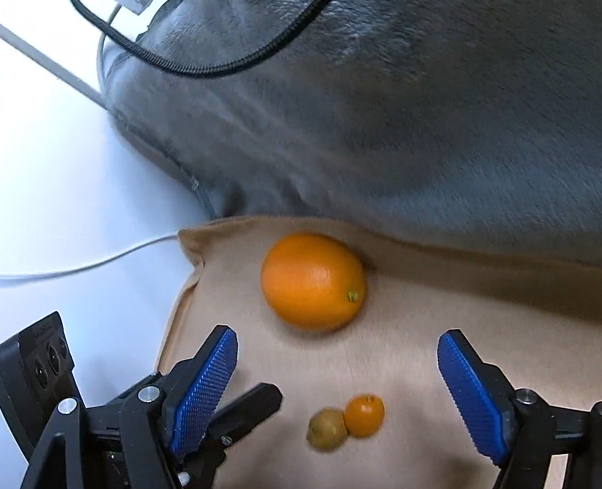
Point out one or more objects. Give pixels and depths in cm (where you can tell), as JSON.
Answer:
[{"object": "small fruits", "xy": [351, 423], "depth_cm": 15.3}, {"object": "black cable", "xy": [232, 63]}, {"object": "white cable", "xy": [56, 272]}]

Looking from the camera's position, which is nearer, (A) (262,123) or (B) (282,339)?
(A) (262,123)

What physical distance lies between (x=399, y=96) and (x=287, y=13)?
1.60 inches

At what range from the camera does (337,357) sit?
0.189 metres

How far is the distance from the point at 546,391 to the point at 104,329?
1.172 feet

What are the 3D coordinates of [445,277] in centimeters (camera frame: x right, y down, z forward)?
(8.3, 1.9, 16.4)

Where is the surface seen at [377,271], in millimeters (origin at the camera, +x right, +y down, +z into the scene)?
(49, 17, 194)

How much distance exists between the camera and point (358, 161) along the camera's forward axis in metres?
0.117

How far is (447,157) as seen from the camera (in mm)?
91

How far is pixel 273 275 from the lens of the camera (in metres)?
0.185

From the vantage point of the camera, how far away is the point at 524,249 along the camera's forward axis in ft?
0.339

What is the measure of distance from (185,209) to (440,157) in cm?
27.3

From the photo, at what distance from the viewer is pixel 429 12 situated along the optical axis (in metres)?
0.052

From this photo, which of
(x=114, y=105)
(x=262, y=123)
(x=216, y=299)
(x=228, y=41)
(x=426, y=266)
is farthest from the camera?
(x=216, y=299)

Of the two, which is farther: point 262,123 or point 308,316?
point 308,316

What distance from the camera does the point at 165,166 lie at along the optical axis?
0.276 meters

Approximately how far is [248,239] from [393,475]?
0.222 metres

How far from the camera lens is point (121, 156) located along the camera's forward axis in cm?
24.9
